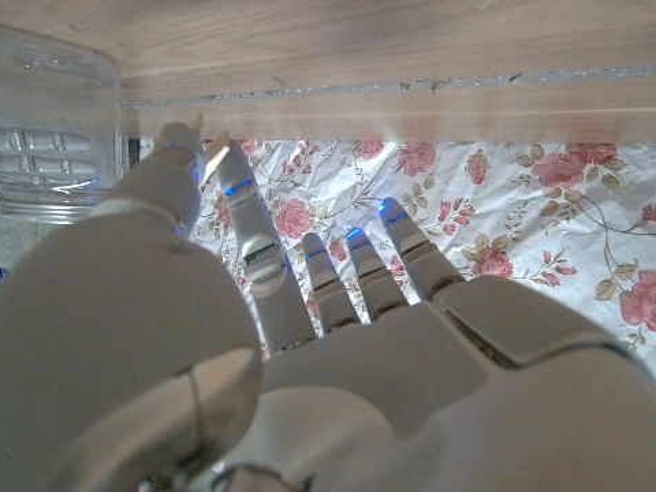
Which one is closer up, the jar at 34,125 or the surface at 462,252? jar at 34,125
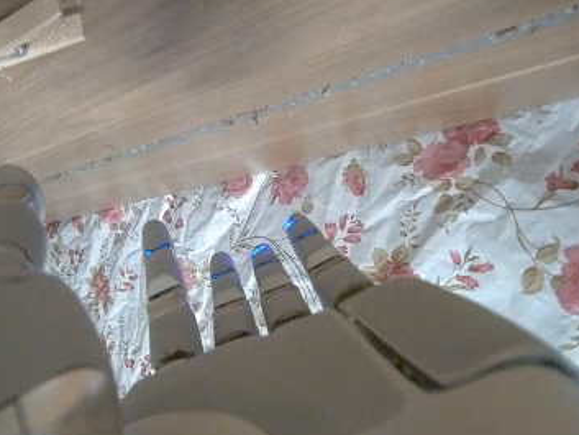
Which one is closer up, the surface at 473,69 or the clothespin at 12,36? clothespin at 12,36
